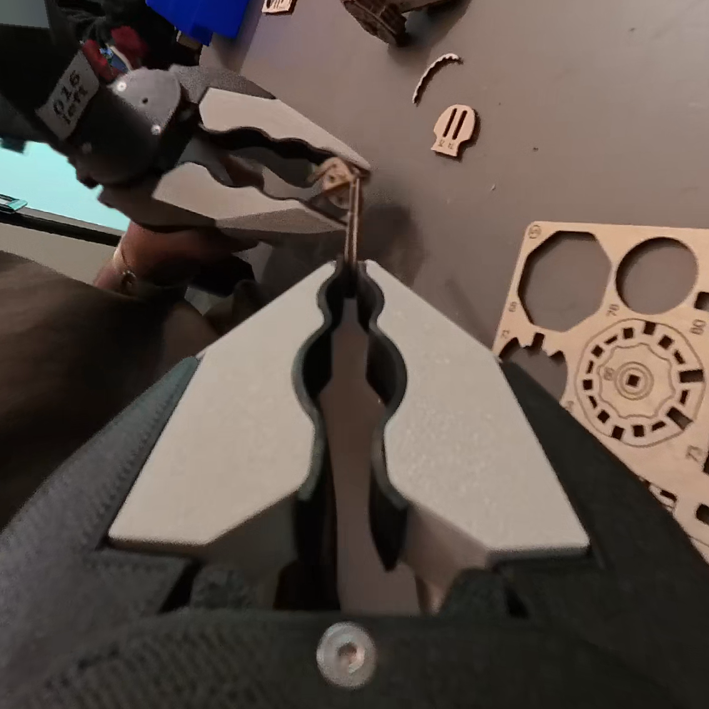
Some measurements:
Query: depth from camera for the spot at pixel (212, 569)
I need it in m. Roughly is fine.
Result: 0.06 meters.
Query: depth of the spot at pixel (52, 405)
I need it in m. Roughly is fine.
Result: 0.26 meters.
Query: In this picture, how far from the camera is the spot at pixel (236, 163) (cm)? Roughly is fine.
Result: 28 centimeters.
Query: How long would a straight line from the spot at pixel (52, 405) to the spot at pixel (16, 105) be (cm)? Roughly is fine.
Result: 15 centimeters.
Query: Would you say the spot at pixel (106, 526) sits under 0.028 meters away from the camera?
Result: Nope.
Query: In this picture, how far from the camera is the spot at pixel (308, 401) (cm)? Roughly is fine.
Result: 10 centimeters.
